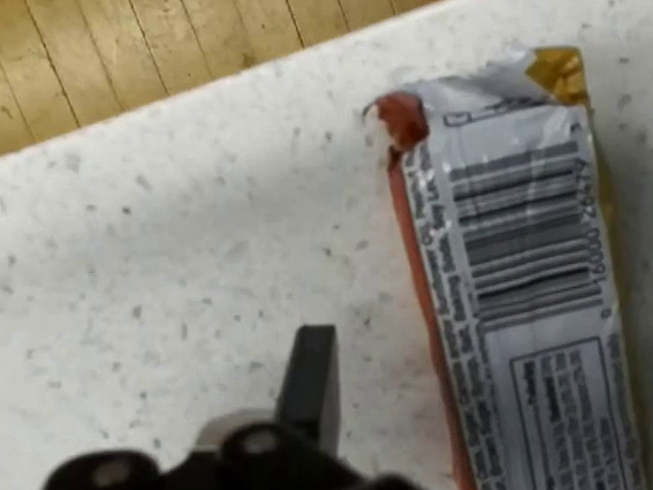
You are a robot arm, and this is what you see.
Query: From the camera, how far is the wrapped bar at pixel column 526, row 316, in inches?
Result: Maybe 6.1 in.
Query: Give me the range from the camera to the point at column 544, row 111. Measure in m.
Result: The depth is 0.147 m.
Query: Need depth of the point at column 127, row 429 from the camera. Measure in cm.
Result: Estimated at 19.4 cm.
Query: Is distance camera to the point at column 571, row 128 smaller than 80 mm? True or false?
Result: False.
